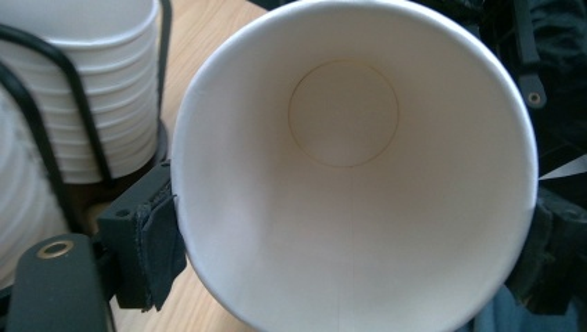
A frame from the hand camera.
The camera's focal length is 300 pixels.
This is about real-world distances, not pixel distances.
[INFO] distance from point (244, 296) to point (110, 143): 6 in
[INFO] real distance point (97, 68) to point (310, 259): 5 in
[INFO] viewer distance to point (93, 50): 5 in
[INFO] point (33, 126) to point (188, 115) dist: 4 in
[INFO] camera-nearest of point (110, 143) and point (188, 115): point (188, 115)
